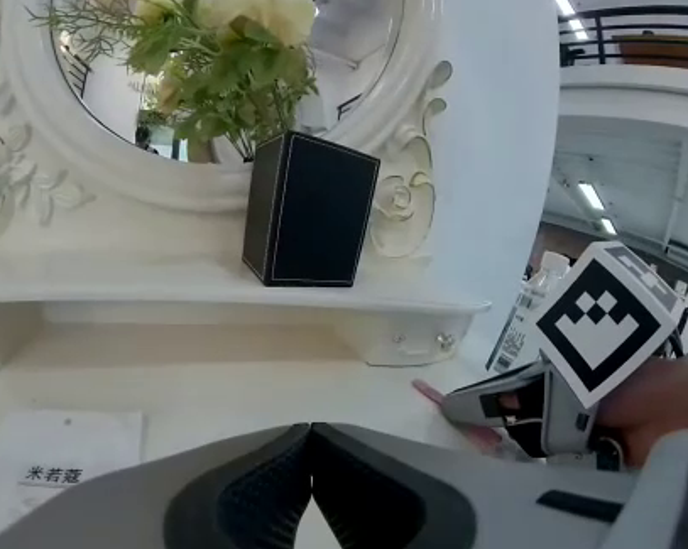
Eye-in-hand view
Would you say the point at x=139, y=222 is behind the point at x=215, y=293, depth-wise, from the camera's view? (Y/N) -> Y
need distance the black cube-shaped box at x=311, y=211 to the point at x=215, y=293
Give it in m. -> In the real scene, the black cube-shaped box at x=311, y=211 and the point at x=215, y=293 are separated by 0.096 meters, point to point.
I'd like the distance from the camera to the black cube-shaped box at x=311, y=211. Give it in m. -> Along the camera's viewing axis, the black cube-shaped box at x=311, y=211 is 0.196 meters out.
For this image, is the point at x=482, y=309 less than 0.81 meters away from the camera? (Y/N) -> Y
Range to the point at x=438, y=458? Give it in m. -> From the viewpoint of this photo, the point at x=438, y=458 is 0.072 meters away.
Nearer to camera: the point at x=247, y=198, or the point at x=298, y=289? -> When the point at x=247, y=198 and the point at x=298, y=289 are compared by distance to the camera, the closer is the point at x=298, y=289.
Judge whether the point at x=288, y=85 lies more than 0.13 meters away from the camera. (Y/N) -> Y
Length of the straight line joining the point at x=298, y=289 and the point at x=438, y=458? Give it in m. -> The direct distance between the point at x=298, y=289 and the point at x=438, y=458 works out to 0.160 meters.
